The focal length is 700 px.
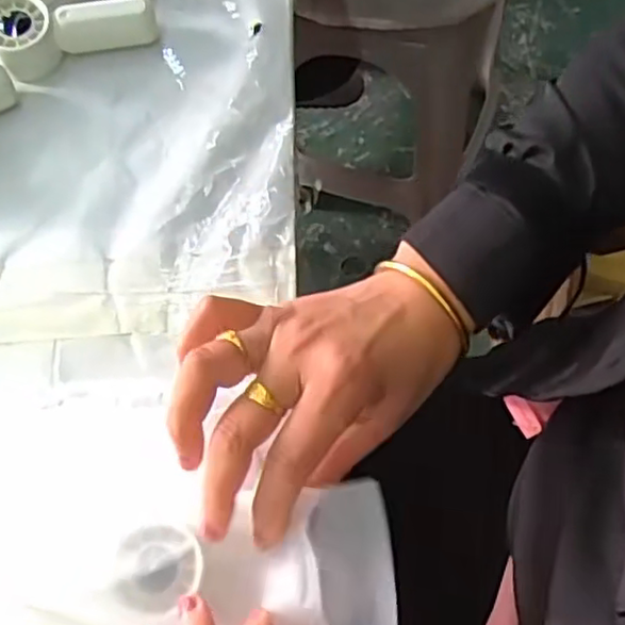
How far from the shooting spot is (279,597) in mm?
314

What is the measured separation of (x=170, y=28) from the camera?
488 millimetres

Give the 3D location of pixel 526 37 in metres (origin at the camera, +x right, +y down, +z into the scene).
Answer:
(0.425, -0.545, 1.387)

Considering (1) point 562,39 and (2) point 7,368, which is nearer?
(2) point 7,368

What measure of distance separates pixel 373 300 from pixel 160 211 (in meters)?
0.166

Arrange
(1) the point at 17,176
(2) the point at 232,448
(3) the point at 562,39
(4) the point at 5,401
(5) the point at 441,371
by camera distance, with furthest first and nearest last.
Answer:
(3) the point at 562,39
(1) the point at 17,176
(4) the point at 5,401
(5) the point at 441,371
(2) the point at 232,448

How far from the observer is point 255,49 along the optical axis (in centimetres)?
47.2

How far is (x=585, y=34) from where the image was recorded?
1390 millimetres

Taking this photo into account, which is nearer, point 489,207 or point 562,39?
point 489,207

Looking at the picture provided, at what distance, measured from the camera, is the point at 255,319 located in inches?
13.23

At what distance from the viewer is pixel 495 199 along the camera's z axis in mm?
341

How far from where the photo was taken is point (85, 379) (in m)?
0.392

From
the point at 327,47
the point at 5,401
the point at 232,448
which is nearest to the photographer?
the point at 232,448

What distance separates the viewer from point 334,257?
4.092 ft

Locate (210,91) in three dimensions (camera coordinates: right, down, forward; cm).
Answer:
(-6.8, -14.7, 46.6)

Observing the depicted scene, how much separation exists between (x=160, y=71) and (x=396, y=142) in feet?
2.909

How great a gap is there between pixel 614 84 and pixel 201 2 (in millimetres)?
296

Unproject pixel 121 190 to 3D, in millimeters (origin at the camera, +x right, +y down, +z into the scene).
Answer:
(-120, -77, 442)

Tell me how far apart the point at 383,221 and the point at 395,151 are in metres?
0.151

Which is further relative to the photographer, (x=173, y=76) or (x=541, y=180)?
(x=173, y=76)

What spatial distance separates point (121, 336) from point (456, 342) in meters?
0.189

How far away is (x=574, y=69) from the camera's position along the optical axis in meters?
0.365

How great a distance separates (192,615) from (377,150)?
3.626 feet
